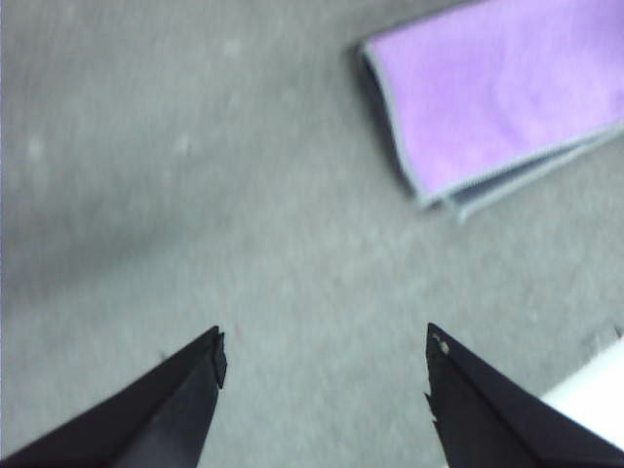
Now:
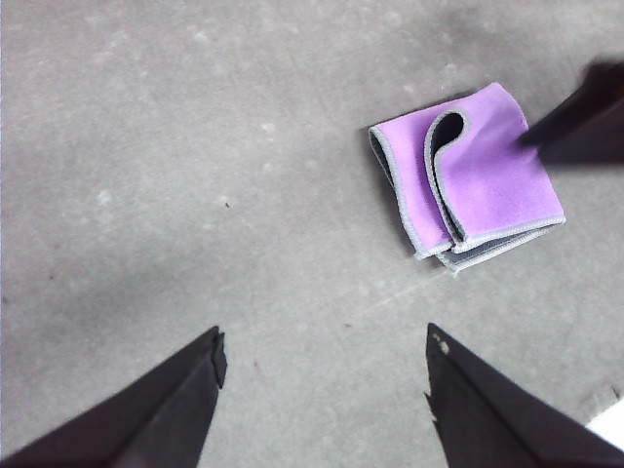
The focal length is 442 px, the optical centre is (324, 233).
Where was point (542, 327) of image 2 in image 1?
[547, 268]
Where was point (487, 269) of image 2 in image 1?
[492, 209]
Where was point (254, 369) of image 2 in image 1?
[236, 333]
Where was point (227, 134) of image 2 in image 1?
[183, 57]
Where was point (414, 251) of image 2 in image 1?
[414, 196]
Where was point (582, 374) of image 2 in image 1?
[586, 315]
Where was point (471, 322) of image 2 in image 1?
[471, 268]
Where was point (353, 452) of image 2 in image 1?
[345, 410]
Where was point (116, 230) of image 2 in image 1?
[59, 186]
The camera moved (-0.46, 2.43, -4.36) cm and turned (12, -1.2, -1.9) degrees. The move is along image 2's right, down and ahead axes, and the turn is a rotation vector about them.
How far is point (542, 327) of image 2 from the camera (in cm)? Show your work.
Same point in image 1: (547, 268)
Lens distortion: small
Corrected for the turn = (547, 268) rotated by (-12, 1.2, 1.9) degrees = (566, 373)
Disparity in y = 373 - 327 = 46 px
Pixels from centre = 373 - 233 = 140 px
Depth = (focal length * move down - pixels from centre * move ahead) / disparity = (442 * 2.43 - 140 * (-4.36)) / 46 = (1074.06 - (-610.4)) / 46 = 1684.46 / 46 = 36.6 cm
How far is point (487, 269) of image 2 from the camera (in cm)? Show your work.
Same point in image 1: (492, 209)
Lens distortion: small
Corrected for the turn = (492, 209) rotated by (-12, 1.2, 1.9) degrees = (504, 308)
Disparity in y = 308 - 269 = 39 px
Pixels from centre = 308 - 233 = 75 px
Depth = (focal length * move down - pixels from centre * move ahead) / disparity = (442 * 2.43 - 75 * (-4.36)) / 39 = (1074.06 - (-327)) / 39 = 1401.06 / 39 = 35.9 cm
